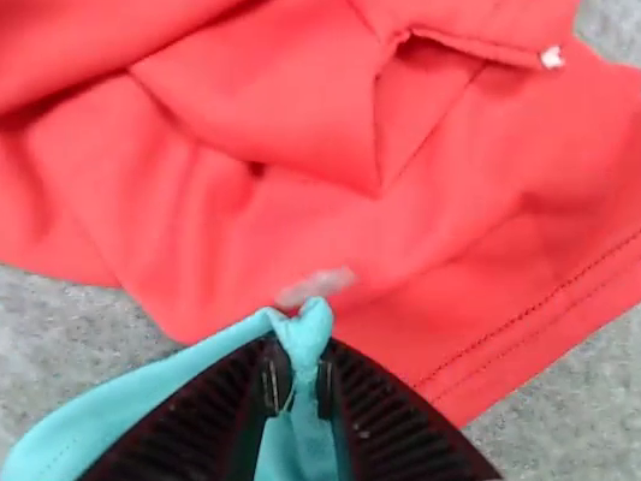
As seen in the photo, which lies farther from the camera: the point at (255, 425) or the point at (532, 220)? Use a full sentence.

Out of the point at (255, 425) and the point at (532, 220), the one further from the camera is the point at (532, 220).

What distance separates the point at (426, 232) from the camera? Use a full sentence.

By my estimate, the point at (426, 232) is 0.147 meters from the camera.

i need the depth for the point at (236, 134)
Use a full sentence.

The image puts the point at (236, 134) at a depth of 0.138 meters.

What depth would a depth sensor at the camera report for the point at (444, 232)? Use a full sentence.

The camera is separated from the point at (444, 232) by 0.146 meters.

